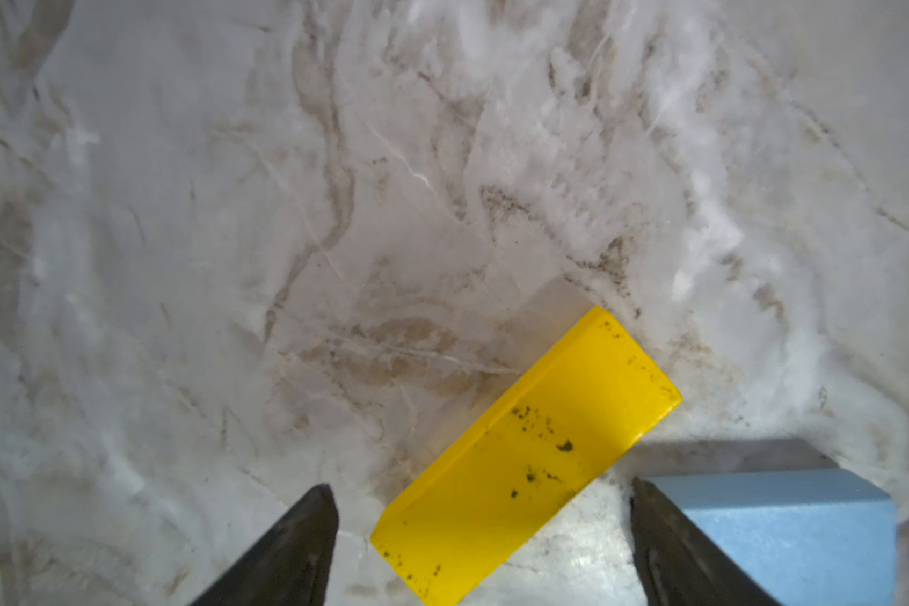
Looking at the image, does the short yellow block seen at x=530, y=446 sit to the right of the end effector?
Answer: yep
How far forward is the short yellow block seen at x=530, y=446, measured from the fingertips along where the gripper points?
Answer: around 8 mm
